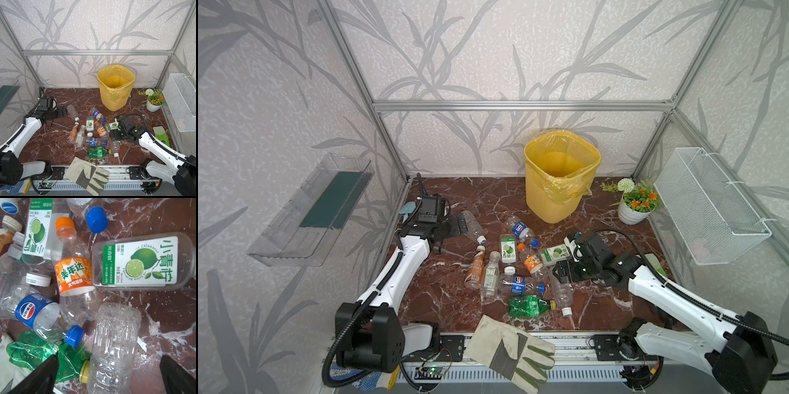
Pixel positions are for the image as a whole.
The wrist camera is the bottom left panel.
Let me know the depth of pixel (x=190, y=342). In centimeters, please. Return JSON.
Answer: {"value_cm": 14.8}
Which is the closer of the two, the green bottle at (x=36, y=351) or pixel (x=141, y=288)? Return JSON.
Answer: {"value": "pixel (x=141, y=288)"}
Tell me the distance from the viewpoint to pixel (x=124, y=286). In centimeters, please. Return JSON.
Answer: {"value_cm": 14.7}
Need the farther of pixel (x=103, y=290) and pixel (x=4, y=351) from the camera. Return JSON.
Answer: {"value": "pixel (x=4, y=351)"}
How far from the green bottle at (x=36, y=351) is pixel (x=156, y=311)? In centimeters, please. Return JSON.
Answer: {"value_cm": 21.7}
